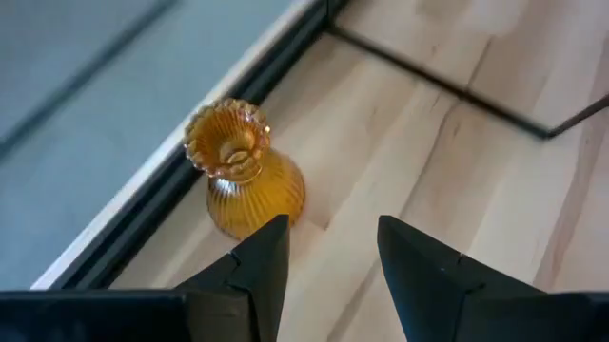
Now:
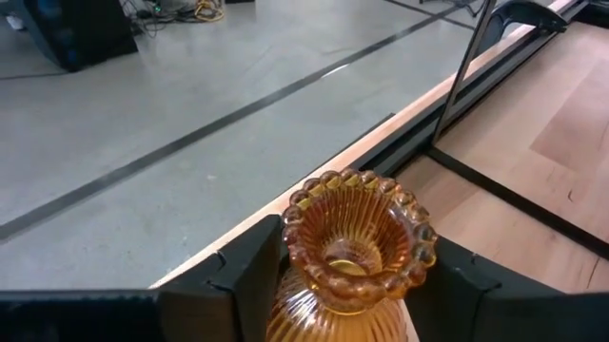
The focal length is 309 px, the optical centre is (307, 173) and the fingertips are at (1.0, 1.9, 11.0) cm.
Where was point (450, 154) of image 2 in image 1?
[347, 27]
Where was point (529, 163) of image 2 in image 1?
[408, 22]
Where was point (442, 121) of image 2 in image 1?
[331, 0]
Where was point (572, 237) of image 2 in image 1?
[427, 79]
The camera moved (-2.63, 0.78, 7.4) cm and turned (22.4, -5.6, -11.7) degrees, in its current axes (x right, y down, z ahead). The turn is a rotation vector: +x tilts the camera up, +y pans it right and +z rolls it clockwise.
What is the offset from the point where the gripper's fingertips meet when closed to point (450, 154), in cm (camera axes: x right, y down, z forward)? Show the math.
Match in image 1: (347, 27)
Lens distortion: small
Corrected for the turn = (347, 27) rotated by (-22.4, 5.6, 11.7) degrees = (388, 168)
Disparity in x = 388 - 450 = -62 px
Pixels from centre = 388 - 307 = 81 px
Depth = (focal length * move right - pixels from centre * move ahead) / disparity = (309 * (-2.63) - 81 * 7.4) / (-62) = (-812.67 - 599.4) / (-62) = -1412.07 / (-62) = 22.8 cm
Right of the camera = (x - centre x) * depth / focal length = (450 - 307) * 22.8 / 309 = 10.6 cm
Down from the camera = (y - centre y) * depth / focal length = (154 - 173) * 22.8 / 309 = -1.4 cm
Offset = (right, down, depth) - fingertips = (10.6, -1.4, 22.8) - (1.0, 1.9, 11.0) = (9.6, -3.3, 11.8) cm
Is that point where the fingertips would close? no
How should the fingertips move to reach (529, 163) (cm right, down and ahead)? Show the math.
Match in image 1: (408, 22)
Lens distortion: small
Corrected for the turn = (408, 22) rotated by (-22.4, 5.6, 11.7) degrees = (447, 174)
Disparity in x = 447 - 529 = -82 px
Pixels from centre = 447 - 307 = 140 px
Depth = (focal length * move right - pixels from centre * move ahead) / disparity = (309 * (-2.63) - 140 * 7.4) / (-82) = (-812.67 - 1036) / (-82) = -1848.67 / (-82) = 22.5 cm
Right of the camera ~ 16.4 cm
Down from the camera ~ -0.7 cm
Offset = (right, down, depth) - fingertips = (16.4, -0.7, 22.5) - (1.0, 1.9, 11.0) = (15.4, -2.6, 11.5) cm
Is that point where the fingertips would close? no
